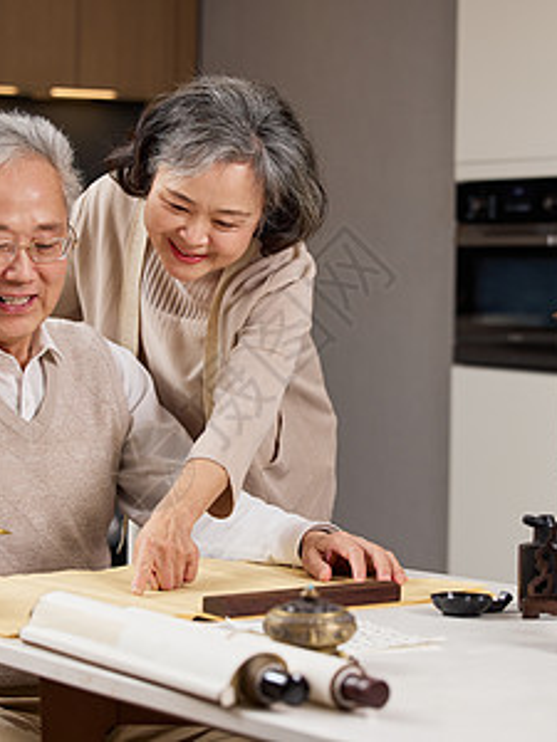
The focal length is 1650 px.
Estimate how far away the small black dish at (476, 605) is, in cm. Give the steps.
Edges: (431, 602), (511, 602)
Actual size ≈ 10.5 cm
Apparent size = 511 - 431 = 80 px
Depth = focal length × actual size / apparent size = 1650 × 10.5 / 80 = 216.6 cm
